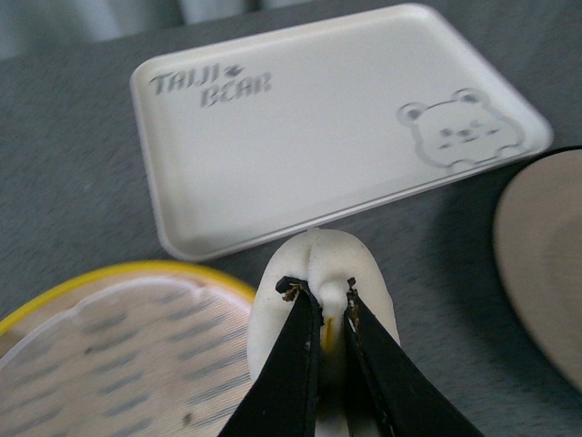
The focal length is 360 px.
How far does the camera sit from pixel column 381, row 389?
(A) 10 cm
(B) 6 cm
Answer: (B)
How far does the camera sit from pixel column 289, row 76?
(A) 41 cm
(B) 28 cm
Answer: (A)
How far does the camera sit from pixel column 526, row 312?
(A) 23 cm
(B) 10 cm
Answer: (A)
How far does the camera sit from pixel column 433, row 398?
(A) 9 cm
(B) 6 cm
(C) 4 cm
Answer: (B)
How far does the camera sit from pixel column 344, row 396?
(A) 34 cm
(B) 8 cm
(C) 16 cm
Answer: (B)
